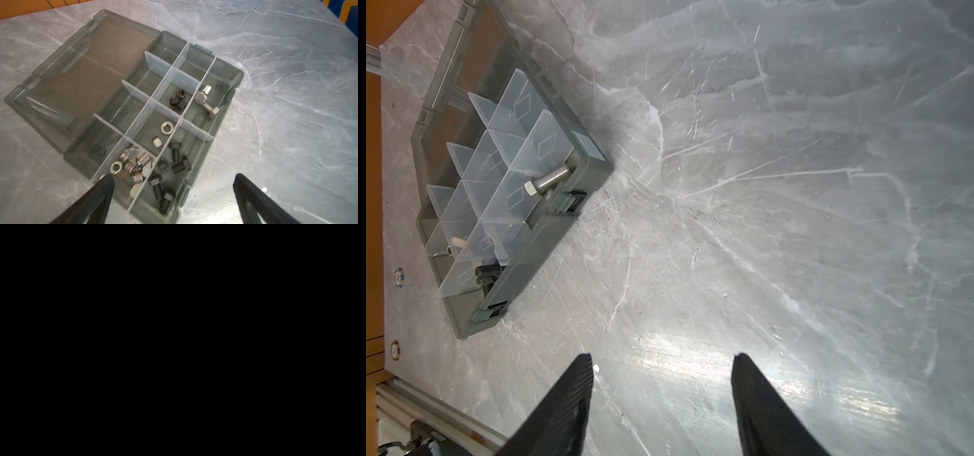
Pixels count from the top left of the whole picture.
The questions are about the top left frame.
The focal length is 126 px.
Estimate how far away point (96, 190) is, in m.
0.074
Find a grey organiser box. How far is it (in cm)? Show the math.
Location: (202, 155)
Opposite edges: (84, 175), (151, 28)
Size in the image = sqrt((151 - 84)^2 + (175 - 28)^2) = 162 px
Actual size: about 31.3 cm
Distance from the camera = focal length * actual size / size in the image = 126 * 31.3 / 162 = 24.3 cm
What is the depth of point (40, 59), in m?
0.305
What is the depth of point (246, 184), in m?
0.083
